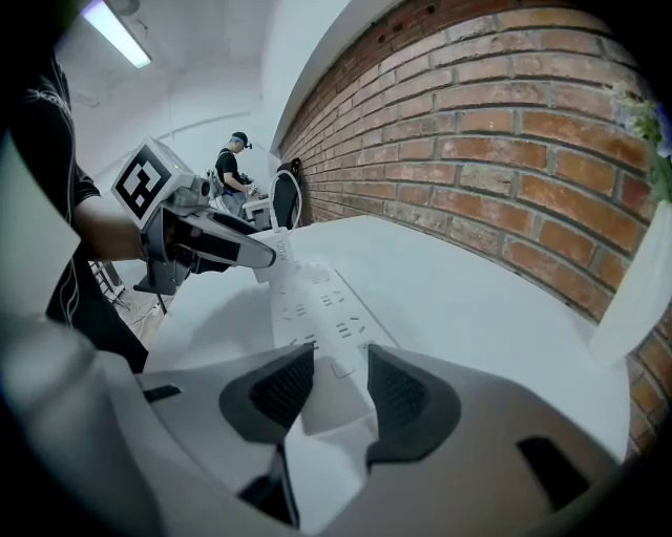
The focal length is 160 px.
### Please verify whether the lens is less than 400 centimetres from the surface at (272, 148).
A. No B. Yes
B. Yes

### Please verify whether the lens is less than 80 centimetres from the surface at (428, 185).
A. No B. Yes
B. Yes

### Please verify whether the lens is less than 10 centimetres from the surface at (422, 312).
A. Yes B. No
B. No

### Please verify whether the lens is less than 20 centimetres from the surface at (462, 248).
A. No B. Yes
A. No

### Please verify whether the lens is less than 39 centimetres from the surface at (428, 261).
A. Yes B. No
A. Yes

